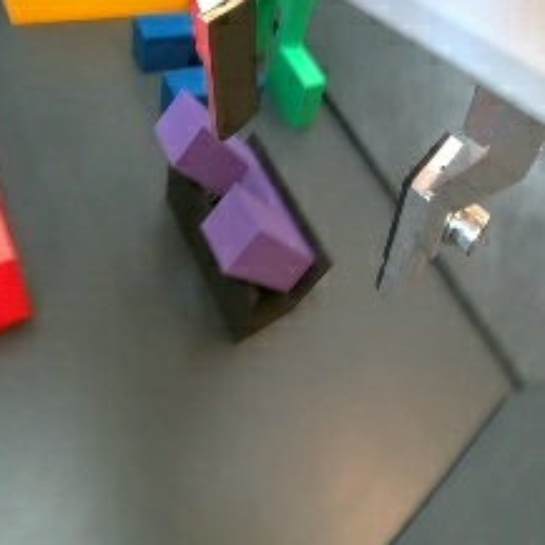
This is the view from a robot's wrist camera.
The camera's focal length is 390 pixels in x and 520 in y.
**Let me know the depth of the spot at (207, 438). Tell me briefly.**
Depth: 26.2 cm.

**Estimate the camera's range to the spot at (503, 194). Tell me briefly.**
That's 38.9 cm.

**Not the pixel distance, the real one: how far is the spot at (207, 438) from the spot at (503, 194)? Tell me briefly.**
It comes to 33.6 cm.

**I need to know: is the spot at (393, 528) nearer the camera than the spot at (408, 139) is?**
yes

